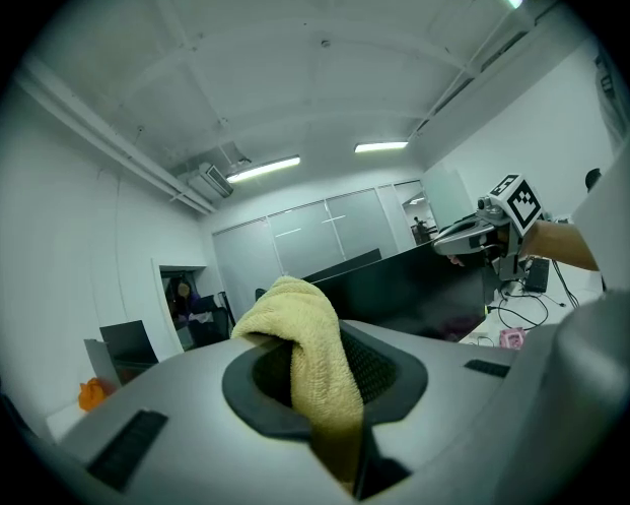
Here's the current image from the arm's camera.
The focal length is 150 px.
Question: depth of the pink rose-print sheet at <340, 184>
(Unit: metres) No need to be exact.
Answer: Not visible

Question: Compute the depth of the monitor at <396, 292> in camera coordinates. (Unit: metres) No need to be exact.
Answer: 0.4 m

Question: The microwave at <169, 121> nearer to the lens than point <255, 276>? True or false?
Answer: Not in this picture

